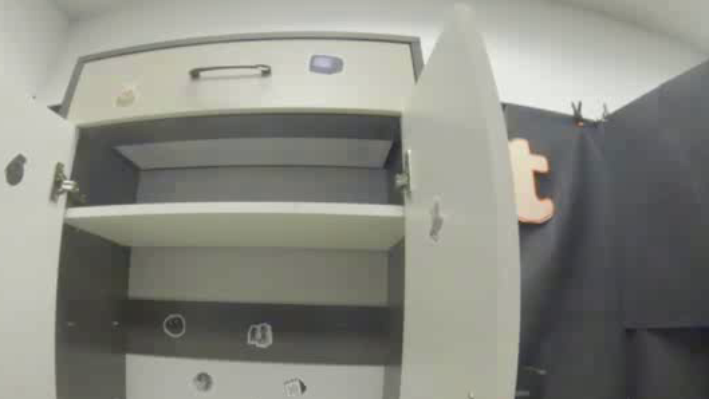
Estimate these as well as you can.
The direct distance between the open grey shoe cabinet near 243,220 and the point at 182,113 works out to 19.5 cm.
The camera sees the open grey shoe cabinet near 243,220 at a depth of 57.6 cm.
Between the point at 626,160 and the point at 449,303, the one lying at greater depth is the point at 626,160.
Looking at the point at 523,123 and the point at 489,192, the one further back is the point at 523,123.
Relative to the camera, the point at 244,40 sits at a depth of 61.6 cm.
